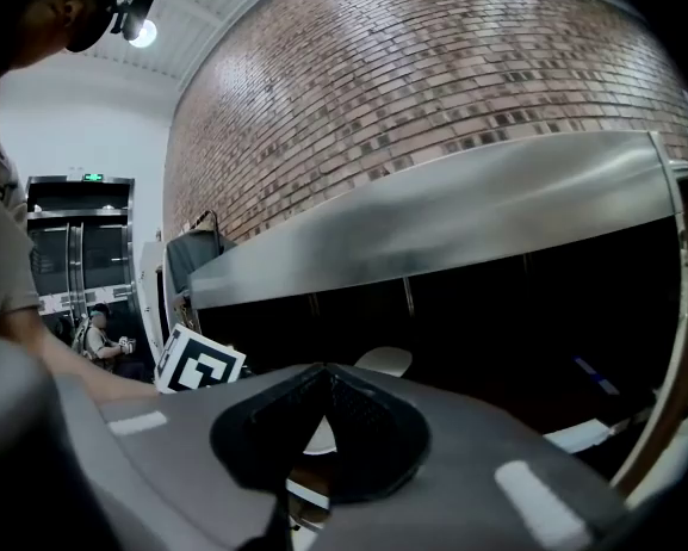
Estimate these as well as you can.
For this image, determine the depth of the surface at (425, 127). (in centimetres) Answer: Maybe 51.0 centimetres.
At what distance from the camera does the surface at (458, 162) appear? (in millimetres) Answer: The depth is 102 millimetres.
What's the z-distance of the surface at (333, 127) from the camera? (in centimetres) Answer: Roughly 65.8 centimetres from the viewpoint.
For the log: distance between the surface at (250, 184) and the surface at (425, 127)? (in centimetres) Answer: Around 94.2 centimetres.
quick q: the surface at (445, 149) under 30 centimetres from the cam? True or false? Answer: false
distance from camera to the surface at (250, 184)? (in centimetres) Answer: Roughly 92.4 centimetres from the viewpoint.
